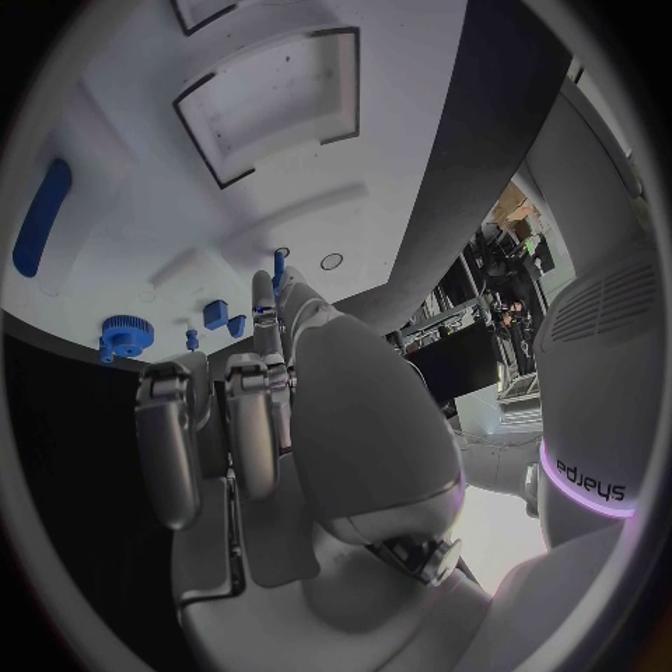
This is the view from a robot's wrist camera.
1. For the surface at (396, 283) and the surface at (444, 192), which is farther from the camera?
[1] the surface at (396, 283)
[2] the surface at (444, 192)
[1] the surface at (396, 283)
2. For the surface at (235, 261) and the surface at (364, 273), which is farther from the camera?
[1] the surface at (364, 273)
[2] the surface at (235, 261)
[1] the surface at (364, 273)
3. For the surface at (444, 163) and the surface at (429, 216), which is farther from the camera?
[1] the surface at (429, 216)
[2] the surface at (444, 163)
[1] the surface at (429, 216)
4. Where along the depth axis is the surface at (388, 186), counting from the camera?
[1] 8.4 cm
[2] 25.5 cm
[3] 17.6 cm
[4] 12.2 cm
[4] 12.2 cm
